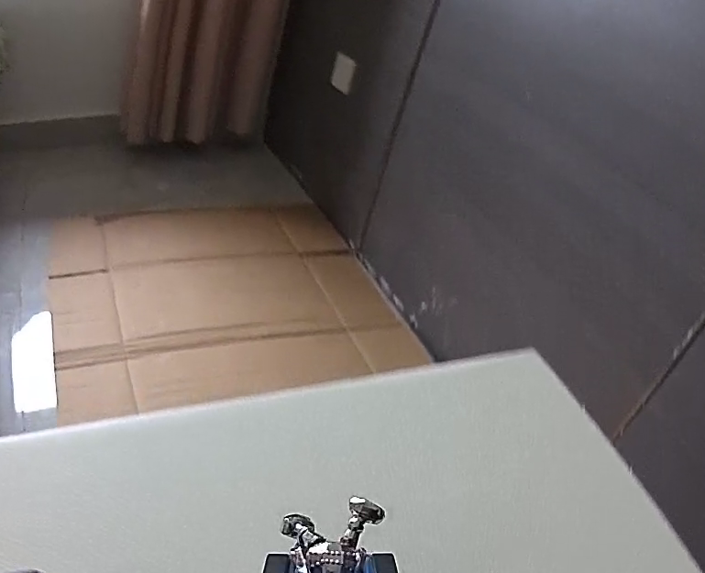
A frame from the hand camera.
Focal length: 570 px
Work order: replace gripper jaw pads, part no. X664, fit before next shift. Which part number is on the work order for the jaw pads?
Part no. X664
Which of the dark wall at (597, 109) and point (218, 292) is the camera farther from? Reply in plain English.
Between the dark wall at (597, 109) and point (218, 292), the greater distance from the camera belongs to point (218, 292).
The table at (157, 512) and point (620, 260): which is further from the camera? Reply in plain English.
For the table at (157, 512) versus point (620, 260), the deeper object is point (620, 260).
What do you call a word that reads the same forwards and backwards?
A palindrome
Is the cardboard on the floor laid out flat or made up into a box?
The cardboard is laid out flat on the floor.
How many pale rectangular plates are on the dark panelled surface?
There is one pale plate on it.
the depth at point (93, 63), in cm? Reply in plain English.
Point (93, 63) lies at roughly 141.8 centimeters from the camera.
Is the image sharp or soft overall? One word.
Soft
